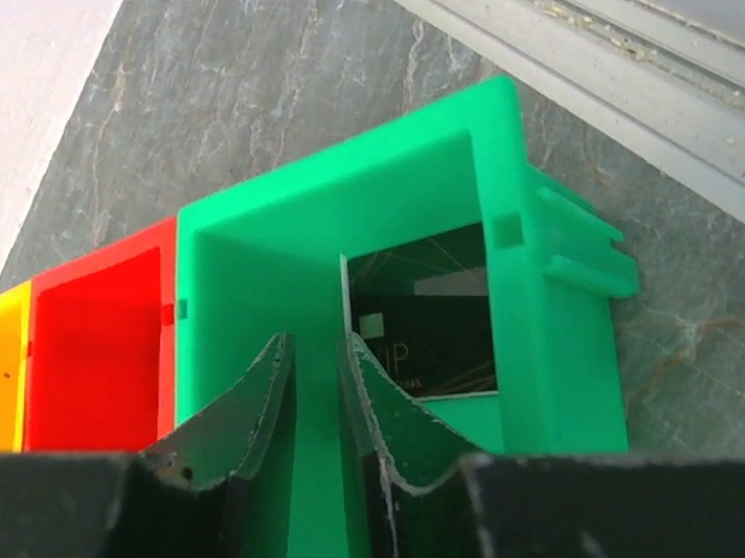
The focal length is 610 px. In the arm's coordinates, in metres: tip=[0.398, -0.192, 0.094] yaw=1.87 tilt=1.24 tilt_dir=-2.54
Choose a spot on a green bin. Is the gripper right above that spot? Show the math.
Green bin: pixel (560, 344)
Going straight down, the gripper lands at: (455, 364)
Offset right in the picture ≈ 0.052 m
Offset up in the picture ≈ -0.002 m
Picture right, in the arm's axes = (cos(yaw), sin(yaw)) = (cos(1.87), sin(1.87)) = (-0.295, 0.956)
Picture up, in the arm's axes = (-sin(yaw), cos(yaw)) = (-0.956, -0.295)
Move = offset right × picture right + offset up × picture up = 0.052 × (-0.295, 0.956) + (-0.002) × (-0.956, -0.295) = (-0.013, 0.050) m
Goal = tip + move = (0.398, -0.192) + (-0.013, 0.050) = (0.385, -0.142) m
Length of the move = √((-0.013)² + 0.050²) = 0.052 m
Lined up (within 0.02 m)? 0.052 ≥ 0.02, so no
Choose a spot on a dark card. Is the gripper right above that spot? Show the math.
Dark card: pixel (425, 323)
Going straight down, the gripper lands at: (455, 364)
Offset right in the picture ≈ -0.010 m
Offset up in the picture ≈ 0.015 m
Picture right, in the arm's axes = (cos(yaw), sin(yaw)) = (cos(1.87), sin(1.87)) = (-0.295, 0.956)
Picture up, in the arm's axes = (-sin(yaw), cos(yaw)) = (-0.956, -0.295)
Move = offset right × picture right + offset up × picture up = -0.010 × (-0.295, 0.956) + 0.015 × (-0.956, -0.295) = (-0.011, -0.014) m
Goal = tip + move = (0.398, -0.192) + (-0.011, -0.014) = (0.387, -0.206) m
Length of the move = √((-0.011)² + (-0.014)²) = 0.018 m
Lined up (within 0.02 m)? 0.018 < 0.02, so yes
